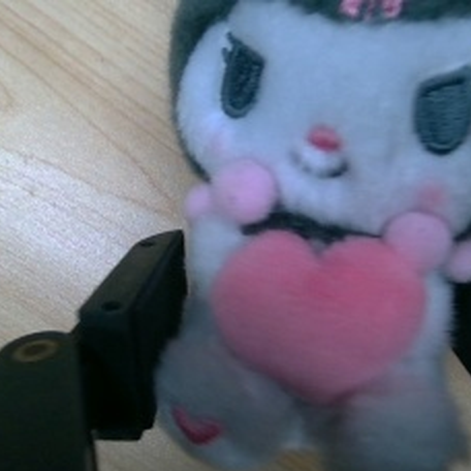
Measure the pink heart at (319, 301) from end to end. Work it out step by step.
Actual size ≈ 2.3 cm
Edge pixels: (275, 376), (357, 240)
Size in the image = √((357 − 275)² + (376 − 240)²) = 159 px
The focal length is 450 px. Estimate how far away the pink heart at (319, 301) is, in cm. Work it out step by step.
Depth = focal length × actual size ÷ size in the image = 450 × 2.3 ÷ 159 = 6.5 cm
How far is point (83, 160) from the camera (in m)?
0.113
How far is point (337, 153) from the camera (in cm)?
6.6
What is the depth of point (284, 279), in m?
0.064
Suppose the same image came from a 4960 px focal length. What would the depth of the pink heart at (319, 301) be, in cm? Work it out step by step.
Depth = focal length × actual size ÷ size in the image = 4960 × 2.3 ÷ 159 = 71.7 cm
